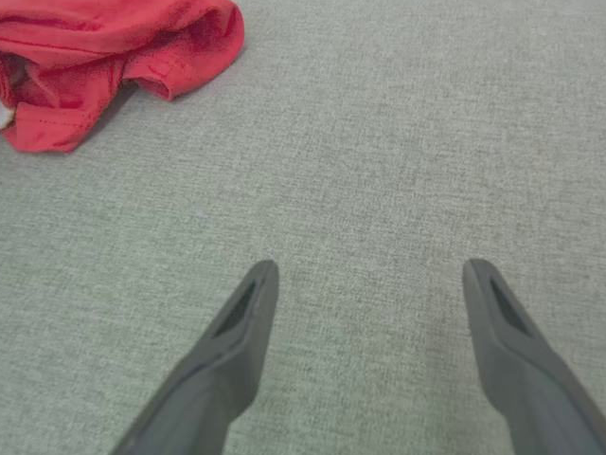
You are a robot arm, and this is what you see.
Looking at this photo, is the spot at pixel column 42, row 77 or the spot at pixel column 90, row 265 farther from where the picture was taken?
spot at pixel column 42, row 77

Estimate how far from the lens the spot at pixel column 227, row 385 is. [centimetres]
8.2

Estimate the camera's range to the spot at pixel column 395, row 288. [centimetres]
15.1

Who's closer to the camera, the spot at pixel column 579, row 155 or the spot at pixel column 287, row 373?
spot at pixel column 287, row 373

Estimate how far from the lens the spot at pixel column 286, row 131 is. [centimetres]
20.2

